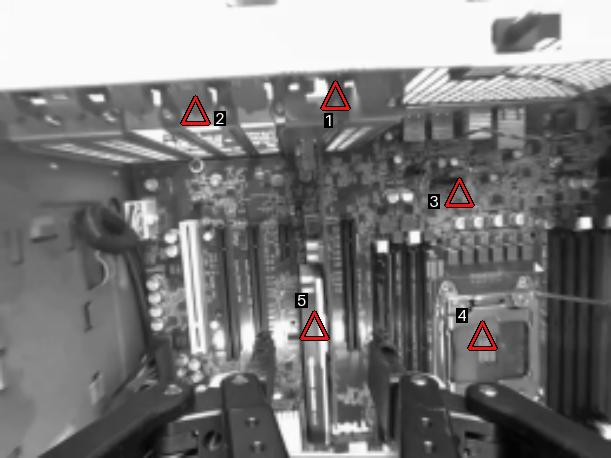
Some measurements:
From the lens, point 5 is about 0.19 metres away.
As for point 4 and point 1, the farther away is point 4.
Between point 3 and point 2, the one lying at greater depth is point 3.
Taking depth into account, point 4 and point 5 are 0.14 metres apart.
